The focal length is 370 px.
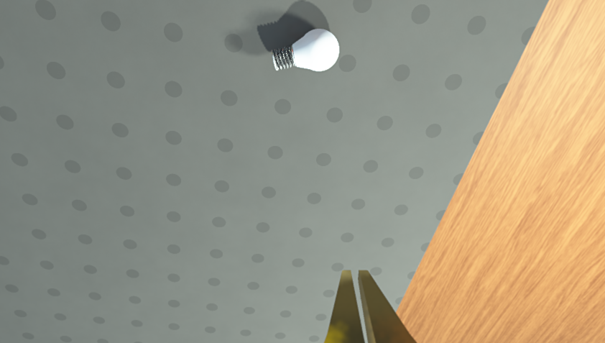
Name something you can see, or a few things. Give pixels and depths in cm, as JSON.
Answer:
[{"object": "bulb", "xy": [309, 52], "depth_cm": 28.0}]

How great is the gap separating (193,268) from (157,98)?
212 mm

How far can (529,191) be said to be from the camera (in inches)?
60.25

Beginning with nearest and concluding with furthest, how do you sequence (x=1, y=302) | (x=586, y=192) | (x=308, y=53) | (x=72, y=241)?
(x=308, y=53)
(x=72, y=241)
(x=1, y=302)
(x=586, y=192)

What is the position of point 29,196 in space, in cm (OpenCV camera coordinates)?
(-27.8, 2.6, 37.9)

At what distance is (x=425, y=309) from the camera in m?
1.92

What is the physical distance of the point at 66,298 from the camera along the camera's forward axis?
46.2cm

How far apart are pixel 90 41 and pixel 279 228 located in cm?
24.8

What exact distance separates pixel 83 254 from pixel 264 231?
210 mm

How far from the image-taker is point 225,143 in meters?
0.35

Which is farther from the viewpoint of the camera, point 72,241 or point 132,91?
point 72,241

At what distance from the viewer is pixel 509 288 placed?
6.076ft

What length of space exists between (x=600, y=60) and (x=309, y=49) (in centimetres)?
140.9

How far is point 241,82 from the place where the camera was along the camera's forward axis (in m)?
0.32

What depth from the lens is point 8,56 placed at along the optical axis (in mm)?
304

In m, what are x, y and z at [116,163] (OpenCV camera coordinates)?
(-0.181, -0.008, 0.361)

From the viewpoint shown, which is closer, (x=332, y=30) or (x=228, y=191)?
(x=332, y=30)

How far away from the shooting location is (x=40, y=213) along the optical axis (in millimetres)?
391
